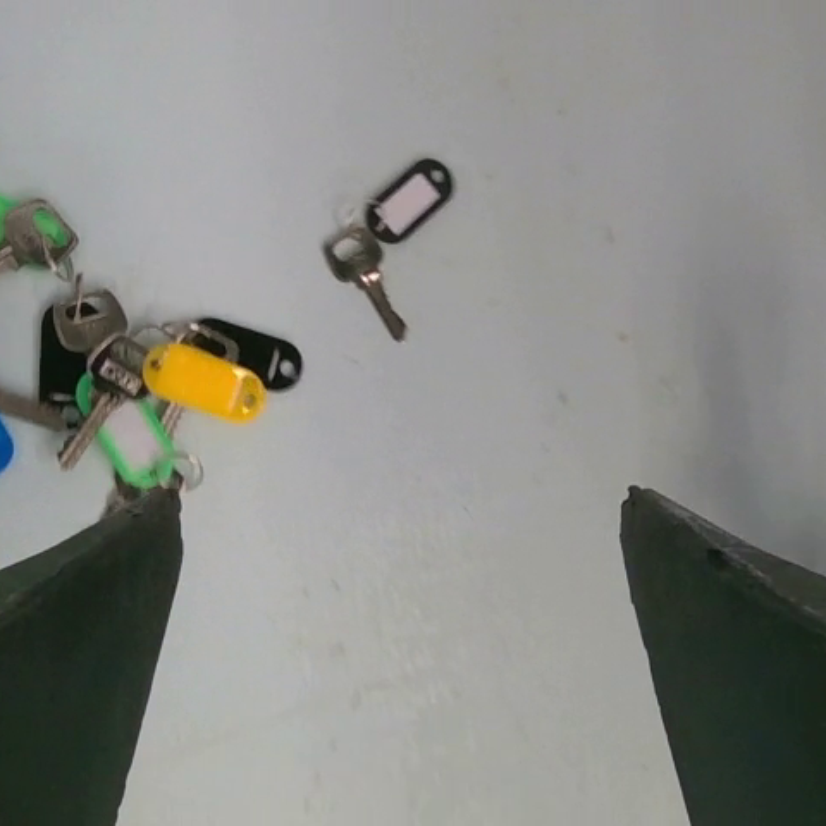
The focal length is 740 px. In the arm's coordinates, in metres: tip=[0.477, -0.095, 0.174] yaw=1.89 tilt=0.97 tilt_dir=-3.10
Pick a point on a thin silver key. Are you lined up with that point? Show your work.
Thin silver key: at (26, 250)
Spot straight below the gripper: (255, 480)
Gap right in the image ≈ -0.084 m
Gap up in the image ≈ 0.086 m
Image right, in the arm's axes = (cos(yaw), sin(yaw)) = (cos(1.89), sin(1.89)) = (-0.314, 0.949)
Image up, in the arm's axes = (-sin(yaw), cos(yaw)) = (-0.949, -0.314)
Move = gap right × image right + gap up × image up = -0.084 × (-0.314, 0.949) + 0.086 × (-0.949, -0.314) = (-0.055, -0.107) m
Target = tip + move = (0.477, -0.095) + (-0.055, -0.107) = (0.422, -0.202) m
Distance to move = √((-0.055)² + (-0.107)²) = 0.120 m
Lined up (within 0.02 m)? 0.120 ≥ 0.02, so no
